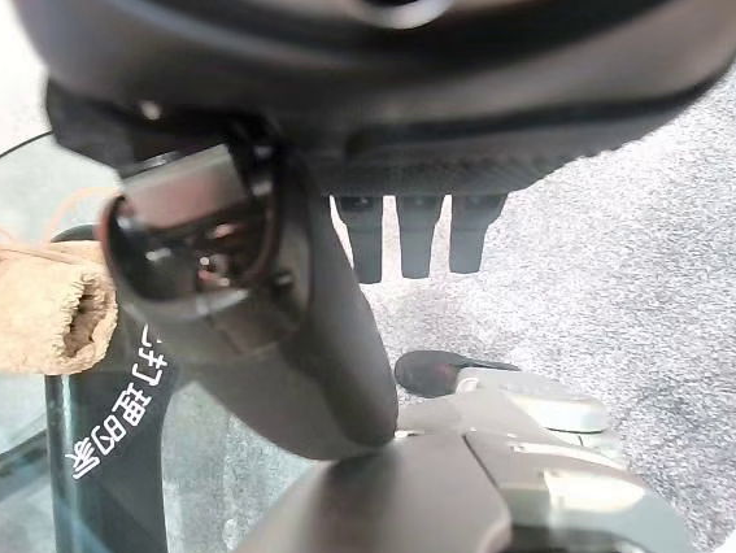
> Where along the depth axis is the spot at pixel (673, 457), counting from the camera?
504 millimetres.
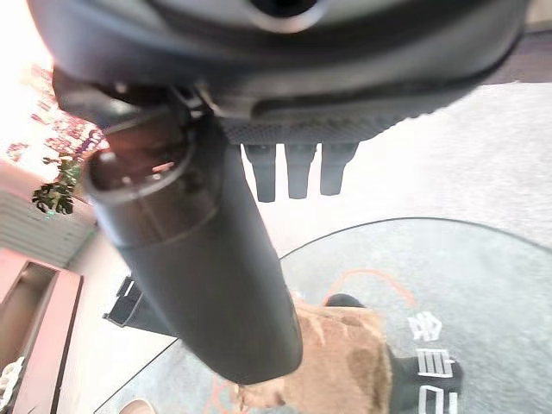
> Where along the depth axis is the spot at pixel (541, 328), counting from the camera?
199 millimetres.
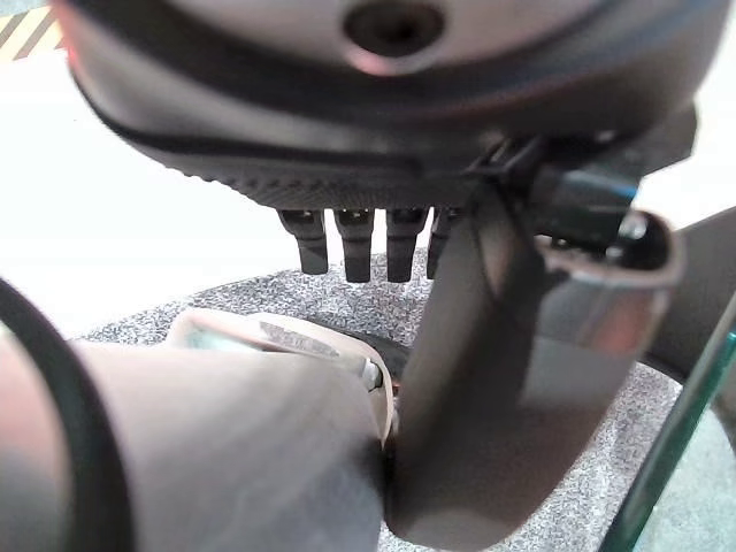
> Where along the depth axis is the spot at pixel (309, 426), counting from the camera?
95 millimetres.
